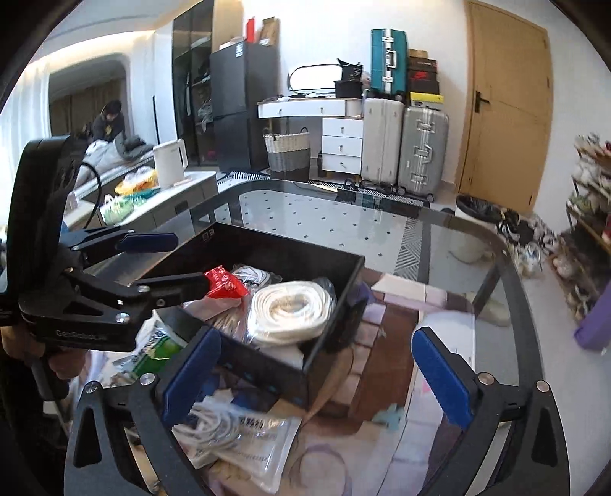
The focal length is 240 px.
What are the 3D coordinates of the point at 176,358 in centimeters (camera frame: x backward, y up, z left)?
(-7.4, -3.7, 5.5)

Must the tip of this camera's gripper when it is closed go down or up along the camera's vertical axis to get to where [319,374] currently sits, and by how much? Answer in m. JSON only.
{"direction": "down", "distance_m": 0.040}

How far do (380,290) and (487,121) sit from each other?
7.419ft

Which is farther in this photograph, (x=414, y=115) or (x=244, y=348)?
(x=414, y=115)

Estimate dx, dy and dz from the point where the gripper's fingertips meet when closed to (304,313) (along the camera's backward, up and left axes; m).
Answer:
(-0.058, -0.004, 0.011)

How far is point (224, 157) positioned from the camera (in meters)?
2.21

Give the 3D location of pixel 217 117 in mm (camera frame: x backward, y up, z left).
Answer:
(-1945, 1548, 1050)

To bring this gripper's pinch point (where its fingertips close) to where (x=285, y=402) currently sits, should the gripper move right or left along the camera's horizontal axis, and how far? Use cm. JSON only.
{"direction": "left", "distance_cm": 2.7}

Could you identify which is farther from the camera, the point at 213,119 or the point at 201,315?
the point at 213,119

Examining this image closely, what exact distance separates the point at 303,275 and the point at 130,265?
31.7 centimetres

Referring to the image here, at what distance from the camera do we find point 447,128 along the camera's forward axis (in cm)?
127.9

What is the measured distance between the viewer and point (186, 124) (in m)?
2.17

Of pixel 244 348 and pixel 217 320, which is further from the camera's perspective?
pixel 217 320

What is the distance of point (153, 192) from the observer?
894 millimetres

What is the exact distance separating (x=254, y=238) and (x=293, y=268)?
5.2cm

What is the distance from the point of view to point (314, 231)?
396 millimetres

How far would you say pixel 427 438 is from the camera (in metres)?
0.13

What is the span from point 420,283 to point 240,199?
0.43 m

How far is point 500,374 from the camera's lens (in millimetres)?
168

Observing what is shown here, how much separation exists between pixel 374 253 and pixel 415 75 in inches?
71.40

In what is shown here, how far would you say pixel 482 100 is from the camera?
128.7 cm

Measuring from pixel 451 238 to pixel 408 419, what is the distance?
35.3 centimetres

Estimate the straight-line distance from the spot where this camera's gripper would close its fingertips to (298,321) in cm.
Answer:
5.3

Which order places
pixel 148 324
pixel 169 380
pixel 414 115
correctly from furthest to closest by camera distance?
pixel 414 115 → pixel 148 324 → pixel 169 380

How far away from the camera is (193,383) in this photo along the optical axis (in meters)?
0.07

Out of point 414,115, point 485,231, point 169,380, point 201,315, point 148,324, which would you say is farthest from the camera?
point 414,115

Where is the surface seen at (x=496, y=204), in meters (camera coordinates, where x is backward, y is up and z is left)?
(-1.786, 0.600, -1.800)
